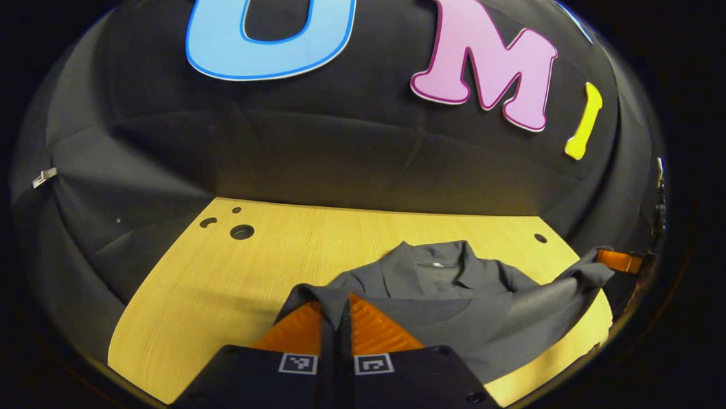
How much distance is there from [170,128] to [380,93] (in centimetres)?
41.8

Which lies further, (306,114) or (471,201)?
(471,201)

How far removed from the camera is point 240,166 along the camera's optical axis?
0.396m

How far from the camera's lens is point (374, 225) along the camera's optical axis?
0.492 m

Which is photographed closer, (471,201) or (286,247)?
(286,247)

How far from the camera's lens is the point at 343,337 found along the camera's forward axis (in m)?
0.087

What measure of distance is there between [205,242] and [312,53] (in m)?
0.438

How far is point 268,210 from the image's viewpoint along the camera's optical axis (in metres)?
0.479

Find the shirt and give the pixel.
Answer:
[448, 302]

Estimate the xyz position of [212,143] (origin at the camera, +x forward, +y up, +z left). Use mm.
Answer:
(342, 137, 292)

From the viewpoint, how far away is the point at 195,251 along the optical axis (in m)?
0.319

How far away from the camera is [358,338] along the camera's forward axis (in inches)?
3.39

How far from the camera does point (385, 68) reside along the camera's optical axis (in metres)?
0.293

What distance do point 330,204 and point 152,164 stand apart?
1.505 feet

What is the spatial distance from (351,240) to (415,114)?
11.83 inches

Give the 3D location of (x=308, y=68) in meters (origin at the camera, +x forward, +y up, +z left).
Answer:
(0.275, 0.242, 0.079)

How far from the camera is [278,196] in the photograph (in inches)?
18.53

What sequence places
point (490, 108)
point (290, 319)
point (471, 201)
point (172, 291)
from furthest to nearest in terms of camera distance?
point (471, 201)
point (490, 108)
point (172, 291)
point (290, 319)
